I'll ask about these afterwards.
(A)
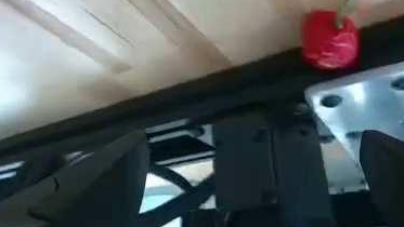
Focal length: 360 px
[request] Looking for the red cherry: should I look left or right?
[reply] right
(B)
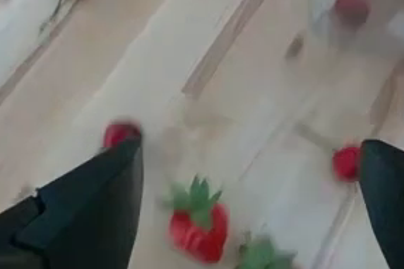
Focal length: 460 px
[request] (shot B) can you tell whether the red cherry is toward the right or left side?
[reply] left
